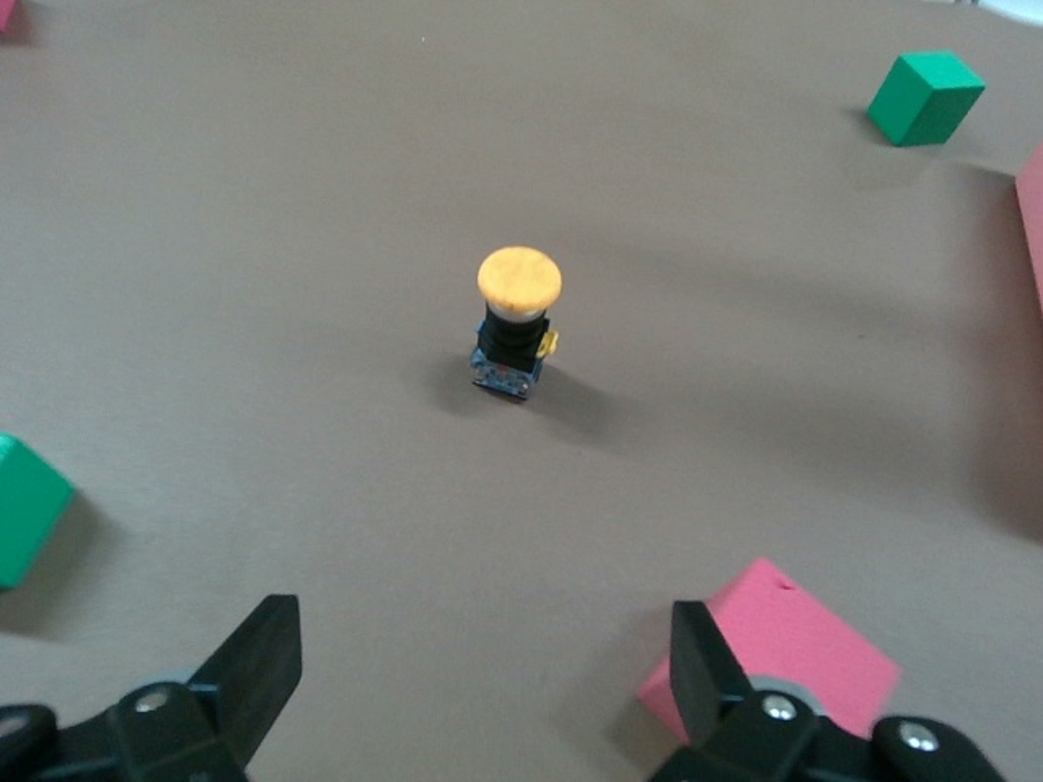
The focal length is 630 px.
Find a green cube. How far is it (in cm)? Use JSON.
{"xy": [929, 90], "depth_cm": 46.7}
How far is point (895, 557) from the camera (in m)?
0.31
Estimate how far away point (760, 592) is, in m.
0.24
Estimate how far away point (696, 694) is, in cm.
12.7
